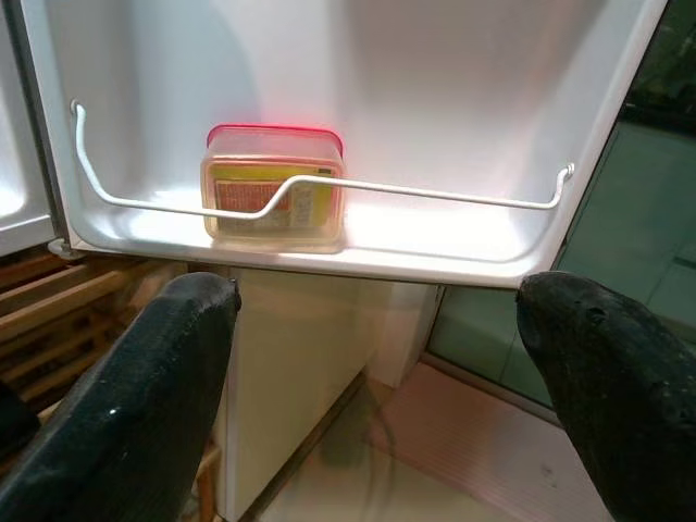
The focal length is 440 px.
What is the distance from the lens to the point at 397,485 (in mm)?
915

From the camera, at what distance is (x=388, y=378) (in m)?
1.139

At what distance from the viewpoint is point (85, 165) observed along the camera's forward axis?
0.257 metres

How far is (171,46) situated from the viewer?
0.278m

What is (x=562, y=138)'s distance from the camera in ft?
0.927

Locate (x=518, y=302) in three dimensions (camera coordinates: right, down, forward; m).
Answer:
(0.039, 0.010, 0.100)

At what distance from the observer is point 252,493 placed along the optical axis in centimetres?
78.8

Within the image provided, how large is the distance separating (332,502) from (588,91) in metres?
0.871

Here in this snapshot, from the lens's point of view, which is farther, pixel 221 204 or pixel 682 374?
pixel 221 204

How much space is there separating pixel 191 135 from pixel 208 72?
4.5 cm

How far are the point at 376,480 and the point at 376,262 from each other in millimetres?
772

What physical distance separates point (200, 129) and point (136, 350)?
27.5 cm

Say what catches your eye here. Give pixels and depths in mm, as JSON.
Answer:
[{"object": "container", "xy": [274, 185], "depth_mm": 270}]

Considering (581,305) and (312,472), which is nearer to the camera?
(581,305)

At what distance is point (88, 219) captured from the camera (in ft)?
0.918

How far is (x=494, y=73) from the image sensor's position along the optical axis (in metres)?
0.295

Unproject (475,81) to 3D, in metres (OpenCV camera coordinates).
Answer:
(0.087, -0.121, 0.298)

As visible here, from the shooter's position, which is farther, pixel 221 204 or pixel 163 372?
pixel 221 204
